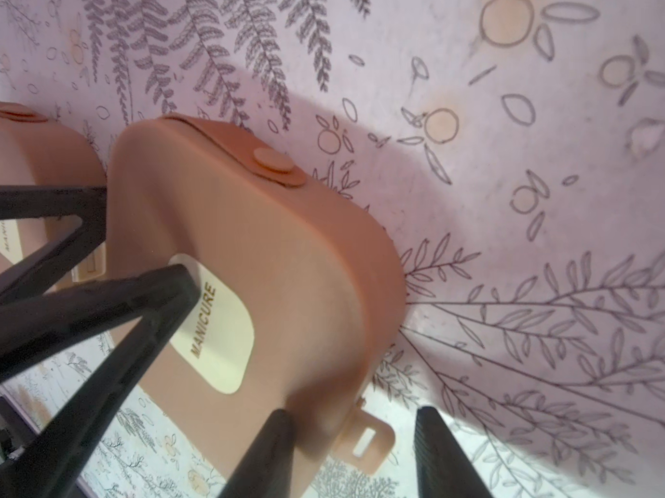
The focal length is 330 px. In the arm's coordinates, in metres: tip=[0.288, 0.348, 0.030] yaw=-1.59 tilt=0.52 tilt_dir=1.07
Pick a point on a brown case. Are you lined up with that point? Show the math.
Brown case: at (296, 262)
Where the gripper would land: (381, 391)
Offset right in the image ≈ -0.013 m
Offset up in the image ≈ 0.049 m
Image right, in the arm's axes = (cos(yaw), sin(yaw)) = (cos(-1.59), sin(-1.59)) = (-0.019, -1.000)
Image up, in the arm's axes = (-sin(yaw), cos(yaw)) = (1.000, -0.019)
Move = offset right × image right + offset up × image up = -0.013 × (-0.019, -1.000) + 0.049 × (1.000, -0.019) = (0.049, 0.012) m
New position = tip + move = (0.288, 0.348) + (0.049, 0.012) = (0.337, 0.360) m
Length of the move = √(0.049² + 0.012²) = 0.050 m
Lined up (within 0.02 m)? 0.050 ≥ 0.02, so no
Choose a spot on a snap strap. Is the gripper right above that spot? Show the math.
Snap strap: at (274, 172)
Where the gripper would land: (381, 391)
Offset right in the image ≈ -0.027 m
Offset up in the image ≈ 0.069 m
Image right, in the arm's axes = (cos(yaw), sin(yaw)) = (cos(-1.59), sin(-1.59)) = (-0.019, -1.000)
Image up, in the arm's axes = (-sin(yaw), cos(yaw)) = (1.000, -0.019)
Move = offset right × image right + offset up × image up = -0.027 × (-0.019, -1.000) + 0.069 × (1.000, -0.019) = (0.070, 0.026) m
New position = tip + move = (0.288, 0.348) + (0.070, 0.026) = (0.358, 0.374) m
Length of the move = √(0.070² + 0.026²) = 0.075 m
Lined up (within 0.02 m)? 0.075 ≥ 0.02, so no
